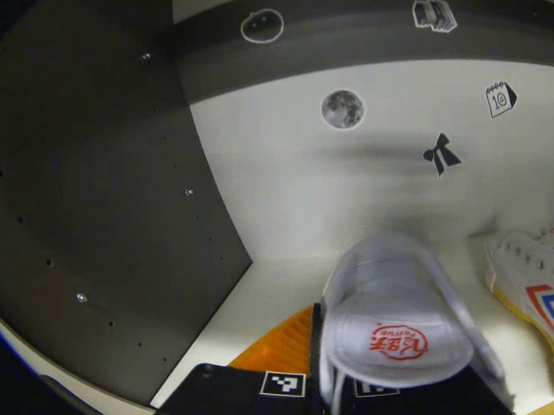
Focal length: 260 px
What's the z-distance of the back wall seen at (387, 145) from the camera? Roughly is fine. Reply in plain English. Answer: In camera coordinates, the back wall seen at (387, 145) has a depth of 22 cm.
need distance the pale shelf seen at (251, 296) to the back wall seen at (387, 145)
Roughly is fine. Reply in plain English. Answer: The real-world distance between the pale shelf seen at (251, 296) and the back wall seen at (387, 145) is approximately 23 cm.
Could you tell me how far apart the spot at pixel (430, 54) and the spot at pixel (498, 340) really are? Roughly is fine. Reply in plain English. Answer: In the real scene, the spot at pixel (430, 54) and the spot at pixel (498, 340) are separated by 28 cm, point to point.
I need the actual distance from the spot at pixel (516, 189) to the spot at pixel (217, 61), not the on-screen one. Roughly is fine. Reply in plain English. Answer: The real-world distance between the spot at pixel (516, 189) and the spot at pixel (217, 61) is approximately 37 cm.
